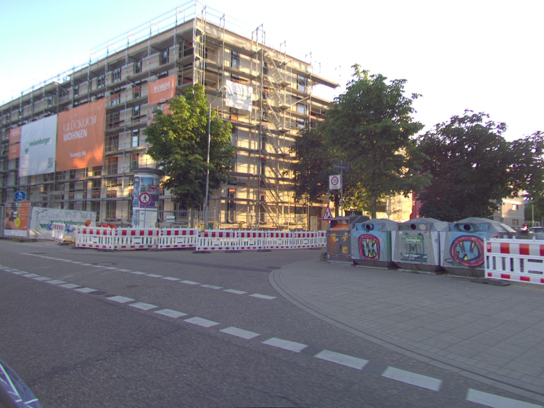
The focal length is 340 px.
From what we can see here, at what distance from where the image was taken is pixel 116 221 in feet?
100

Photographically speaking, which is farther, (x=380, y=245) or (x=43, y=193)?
(x=43, y=193)

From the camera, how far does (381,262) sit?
36.2 feet

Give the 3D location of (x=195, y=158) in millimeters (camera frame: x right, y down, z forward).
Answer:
(-4136, -2375, 18273)

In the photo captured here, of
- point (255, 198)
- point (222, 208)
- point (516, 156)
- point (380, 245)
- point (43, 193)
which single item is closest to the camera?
point (380, 245)

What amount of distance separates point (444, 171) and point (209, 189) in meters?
13.5

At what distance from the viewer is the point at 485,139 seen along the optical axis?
17.4 metres

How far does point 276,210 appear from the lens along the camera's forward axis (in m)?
30.4

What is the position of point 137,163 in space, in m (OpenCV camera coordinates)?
(-11.76, -3.43, 29.56)

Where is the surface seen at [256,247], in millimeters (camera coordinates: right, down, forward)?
(-847, 2255, 18211)

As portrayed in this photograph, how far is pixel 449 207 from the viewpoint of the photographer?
1758 cm

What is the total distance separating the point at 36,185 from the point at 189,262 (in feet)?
114

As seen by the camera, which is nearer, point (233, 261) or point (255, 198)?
point (233, 261)

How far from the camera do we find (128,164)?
3028cm

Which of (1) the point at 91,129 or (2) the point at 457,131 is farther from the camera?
(1) the point at 91,129

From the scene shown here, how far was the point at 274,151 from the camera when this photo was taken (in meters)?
30.4

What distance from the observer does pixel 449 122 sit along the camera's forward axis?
19066 mm

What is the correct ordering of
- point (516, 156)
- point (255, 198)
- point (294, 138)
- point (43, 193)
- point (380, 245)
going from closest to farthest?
1. point (380, 245)
2. point (516, 156)
3. point (255, 198)
4. point (294, 138)
5. point (43, 193)

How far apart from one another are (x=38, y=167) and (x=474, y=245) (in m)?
42.6

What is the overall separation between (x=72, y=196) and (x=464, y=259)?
37035 mm

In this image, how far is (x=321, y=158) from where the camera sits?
27.3 m

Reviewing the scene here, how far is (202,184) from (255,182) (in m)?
8.35

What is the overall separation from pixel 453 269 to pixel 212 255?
988cm
